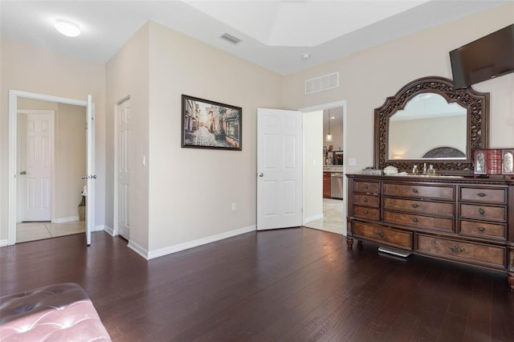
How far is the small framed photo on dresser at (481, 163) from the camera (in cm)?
262.5
